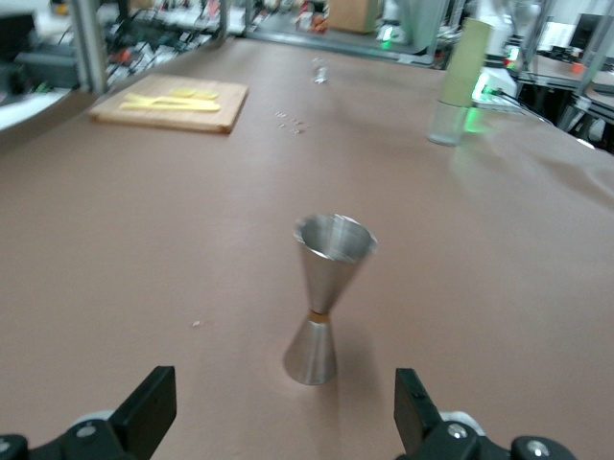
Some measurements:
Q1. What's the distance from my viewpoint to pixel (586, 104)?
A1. 178.3 cm.

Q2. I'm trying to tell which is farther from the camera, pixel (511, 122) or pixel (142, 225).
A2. Pixel (511, 122).

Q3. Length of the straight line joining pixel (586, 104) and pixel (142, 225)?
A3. 214.4 cm.

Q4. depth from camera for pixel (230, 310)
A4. 31.6 cm.

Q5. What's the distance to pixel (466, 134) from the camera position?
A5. 88.1 cm.

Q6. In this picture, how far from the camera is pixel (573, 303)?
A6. 38.6 cm.

